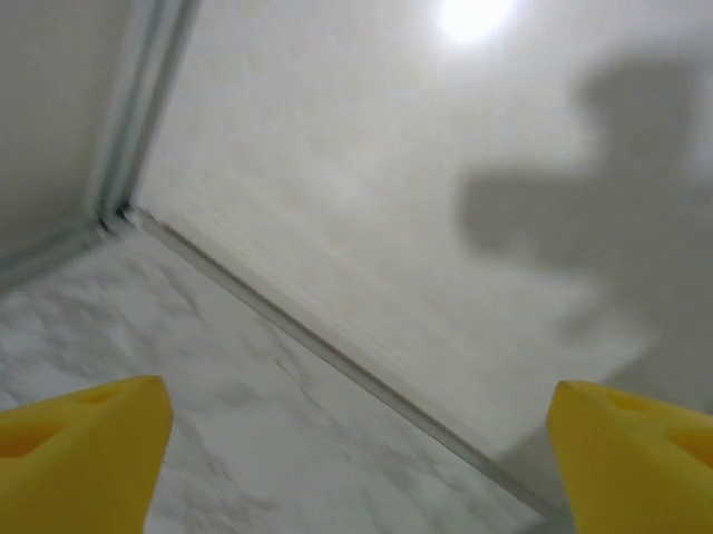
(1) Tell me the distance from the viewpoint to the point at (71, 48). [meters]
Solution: 0.37 m
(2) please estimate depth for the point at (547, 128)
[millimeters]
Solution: 362 mm
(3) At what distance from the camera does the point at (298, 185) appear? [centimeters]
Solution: 46 cm
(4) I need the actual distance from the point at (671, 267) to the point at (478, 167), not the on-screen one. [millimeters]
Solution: 191 mm
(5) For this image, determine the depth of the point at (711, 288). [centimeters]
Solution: 38 cm
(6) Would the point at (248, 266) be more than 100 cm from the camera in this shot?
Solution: nope
